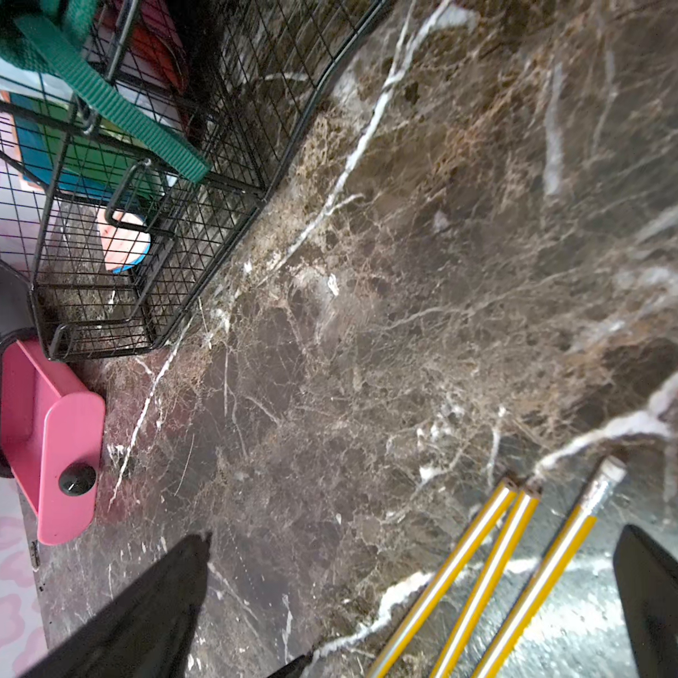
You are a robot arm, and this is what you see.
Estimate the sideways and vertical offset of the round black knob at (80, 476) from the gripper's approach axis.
left by 0.327 m, down by 0.206 m
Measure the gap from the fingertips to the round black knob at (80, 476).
0.449 m
